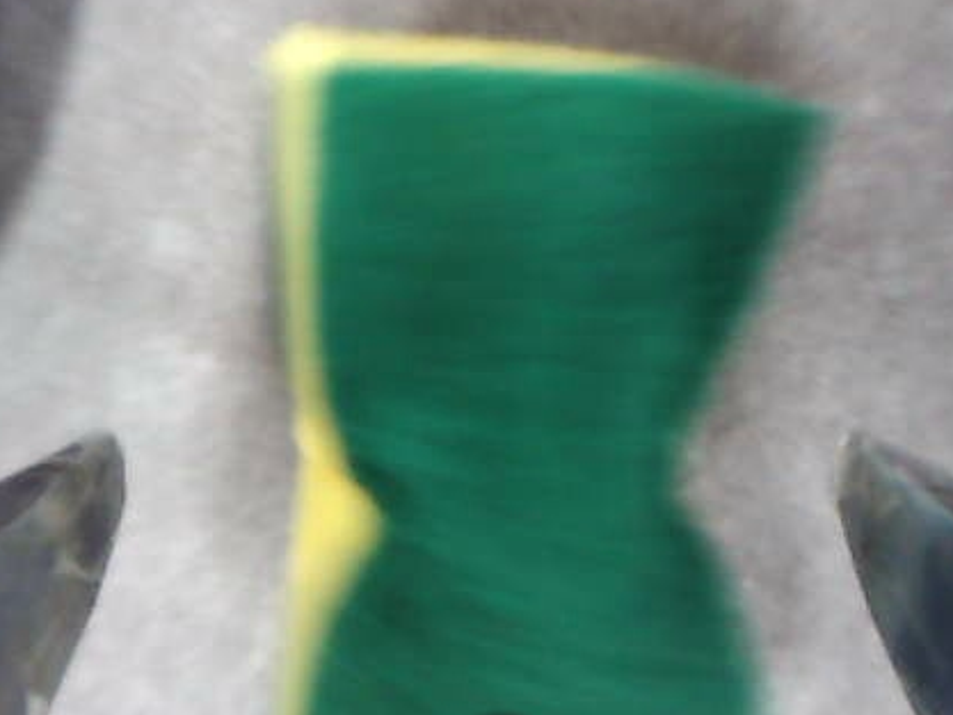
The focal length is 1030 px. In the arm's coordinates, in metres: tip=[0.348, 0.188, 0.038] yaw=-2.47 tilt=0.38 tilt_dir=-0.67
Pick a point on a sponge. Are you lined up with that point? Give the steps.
Sponge: at (515, 446)
Spot straight below the gripper: (486, 458)
Offset right in the image ≈ 0.004 m
Offset up in the image ≈ 0.002 m
Image right, in the arm's axes = (cos(yaw), sin(yaw)) = (cos(-2.47), sin(-2.47)) = (-0.783, -0.622)
Image up, in the arm's axes = (-sin(yaw), cos(yaw)) = (0.622, -0.783)
Move = offset right · image right + offset up · image up = 0.004 · (-0.783, -0.622) + 0.002 · (0.622, -0.783) = (-0.002, -0.004) m
Goal = tip + move = (0.348, 0.188) + (-0.002, -0.004) = (0.346, 0.184) m
Distance to move = √((-0.002)² + (-0.004)²) = 0.004 m
Lined up (within 0.02 m)? 0.004 < 0.02, so yes
